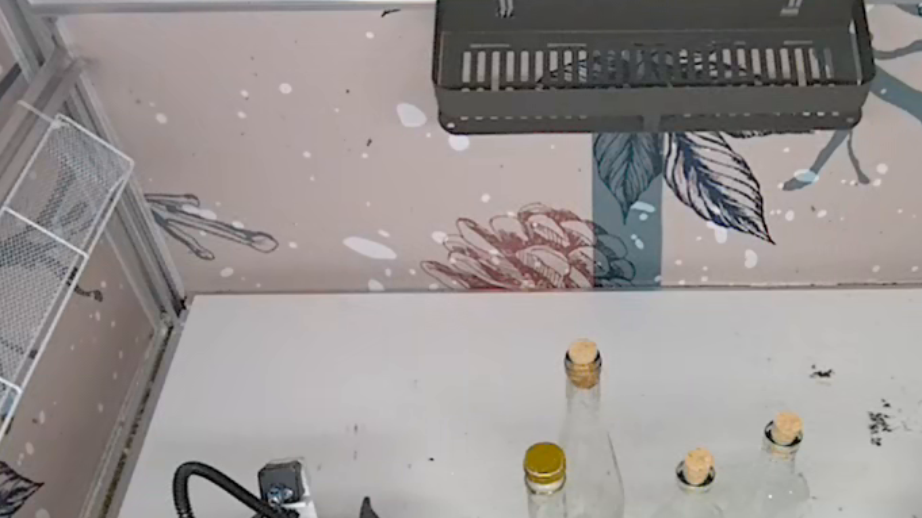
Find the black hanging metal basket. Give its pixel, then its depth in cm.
(507, 60), 95.2 cm
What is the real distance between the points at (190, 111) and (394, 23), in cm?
25.9
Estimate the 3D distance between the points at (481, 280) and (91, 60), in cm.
49.4
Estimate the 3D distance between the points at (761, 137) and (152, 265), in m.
0.750
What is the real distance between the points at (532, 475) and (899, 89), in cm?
67.0
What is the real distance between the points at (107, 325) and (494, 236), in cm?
46.9
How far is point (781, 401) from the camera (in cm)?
113.5
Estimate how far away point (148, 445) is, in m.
1.105
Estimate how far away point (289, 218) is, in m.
1.202
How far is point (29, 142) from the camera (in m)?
0.895
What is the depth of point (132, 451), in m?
1.146
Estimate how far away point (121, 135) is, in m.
1.098
